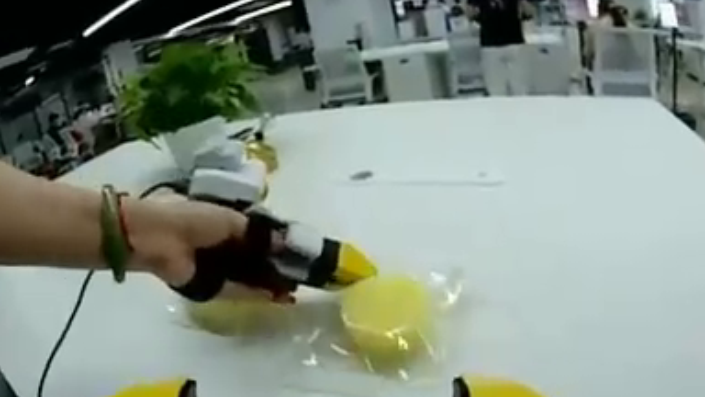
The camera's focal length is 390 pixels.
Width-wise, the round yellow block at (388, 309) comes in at 7.3 cm.
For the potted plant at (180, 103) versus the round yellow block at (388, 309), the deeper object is the potted plant.
